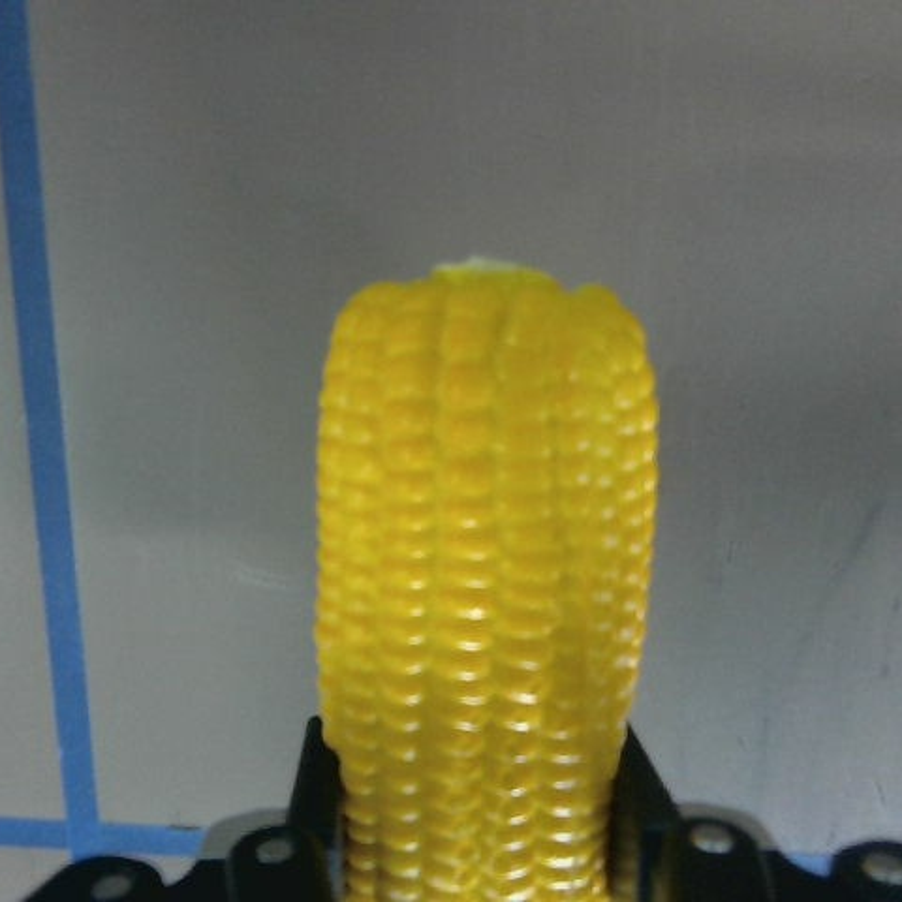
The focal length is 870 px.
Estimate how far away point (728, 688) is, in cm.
21.5
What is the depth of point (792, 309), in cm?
19.5
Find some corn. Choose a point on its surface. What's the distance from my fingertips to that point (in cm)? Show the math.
Where the fingertips would meet: at (463, 766), depth: about 16.0 cm
Corn: at (489, 478), depth: about 11.4 cm
Forward = object depth - fingertip depth = 11.4 - 16.0 = -4.6 cm
Right of the fingertips: about 0.0 cm
Down from the fingertips: about -5.5 cm
Straight-line distance = sqrt(forward^2 + right^2 + down^2) = sqrt((-4.6)^2 + 0.0^2 + (-5.5)^2) = 7.2 cm
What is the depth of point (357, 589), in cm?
12.1
